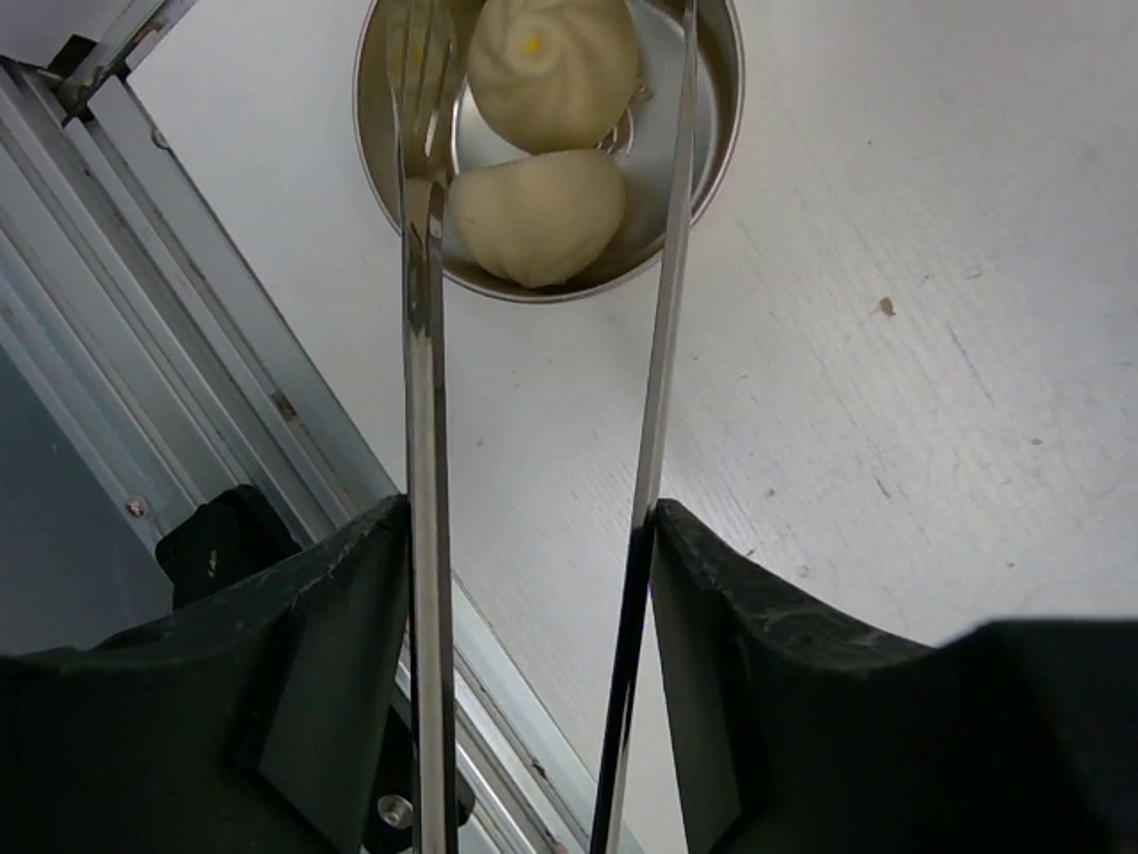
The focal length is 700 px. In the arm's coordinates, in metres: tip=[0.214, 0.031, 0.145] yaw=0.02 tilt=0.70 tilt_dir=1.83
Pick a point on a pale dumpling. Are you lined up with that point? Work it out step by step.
Pale dumpling: pixel (539, 217)
Spot straight below the gripper: (611, 406)
Error right in the picture ≈ -0.015 m
Error up in the picture ≈ 0.067 m
Picture right, in the arm's axes = (cos(yaw), sin(yaw)) = (cos(0.02), sin(0.02)) = (1.000, 0.020)
Picture up, in the arm's axes = (-sin(yaw), cos(yaw)) = (-0.020, 1.000)
Move = error right · picture right + error up · picture up = -0.015 · (1.000, 0.020) + 0.067 · (-0.020, 1.000) = (-0.016, 0.067) m
New position = tip + move = (0.214, 0.031) + (-0.016, 0.067) = (0.198, 0.098) m
Length of the move = √((-0.016)² + 0.067²) = 0.069 m
Lined up (within 0.02 m)? 0.069 ≥ 0.02, so no
